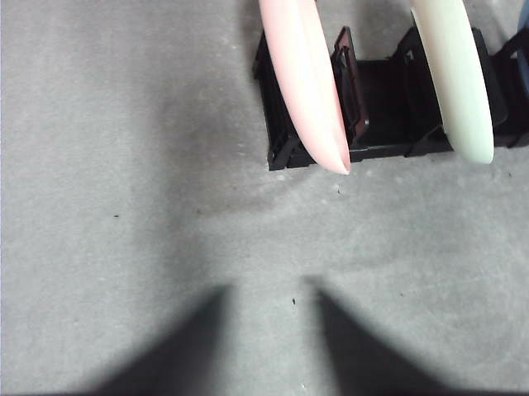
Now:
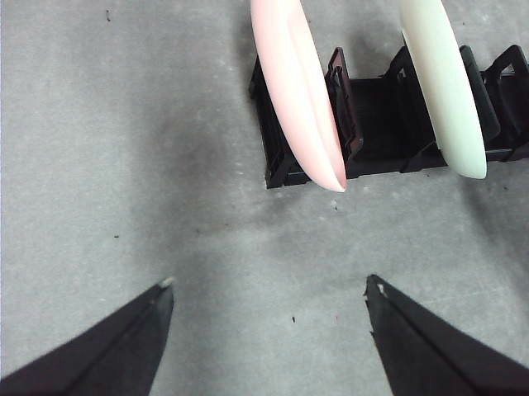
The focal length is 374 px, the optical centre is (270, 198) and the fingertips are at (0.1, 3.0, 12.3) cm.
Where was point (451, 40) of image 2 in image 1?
[464, 21]
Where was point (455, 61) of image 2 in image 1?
[468, 43]
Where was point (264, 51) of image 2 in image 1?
[271, 32]
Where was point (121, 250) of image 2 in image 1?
[121, 229]
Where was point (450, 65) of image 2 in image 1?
[462, 48]
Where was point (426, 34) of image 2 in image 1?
[438, 13]
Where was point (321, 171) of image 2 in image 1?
[325, 153]
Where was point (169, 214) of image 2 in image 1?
[169, 194]
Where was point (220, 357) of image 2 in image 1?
[219, 337]
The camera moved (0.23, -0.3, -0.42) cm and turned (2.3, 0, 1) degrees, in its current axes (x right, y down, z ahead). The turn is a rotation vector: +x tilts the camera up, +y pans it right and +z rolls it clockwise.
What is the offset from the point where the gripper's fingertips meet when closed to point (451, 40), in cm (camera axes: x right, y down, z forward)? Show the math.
Match in image 1: (464, 21)
Lens distortion: small
Without the rotation = (464, 21) rotated by (-2.3, 0, -1) degrees = (458, 36)
Parallax in x = 458 − 451 = 7 px, too small to triangulate
Depth by eye ≈ 27.8 cm
Right of the camera ≈ 13.3 cm
Down from the camera ≈ -11.7 cm
From the fingertips = (right, down, depth) − fingertips = (13.3, -11.7, 27.8) − (0.1, 3.0, 12.3) = (13.2, -14.7, 15.5) cm
Would closing now pinch that exact spot? no
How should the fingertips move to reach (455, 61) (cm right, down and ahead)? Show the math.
Match in image 1: (468, 43)
Lens distortion: small
Without the rotation = (468, 43) rotated by (-2.3, 0, -1) degrees = (462, 57)
Parallax in x = 462 − 455 = 7 px, too small to triangulate
Depth by eye ≈ 27.7 cm
Right of the camera = (x − centre x) × depth ÷ focal length = (455 − 270) × 27.7 ÷ 374 = 13.7 cm
Down from the camera = (y − centre y) × depth ÷ focal length = (61 − 198) × 27.7 ÷ 374 = -10.1 cm
From the fingertips = (right, down, depth) − fingertips = (13.7, -10.1, 27.7) − (0.1, 3.0, 12.3) = (13.6, -13.1, 15.4) cm
Would closing now pinch that exact spot? no
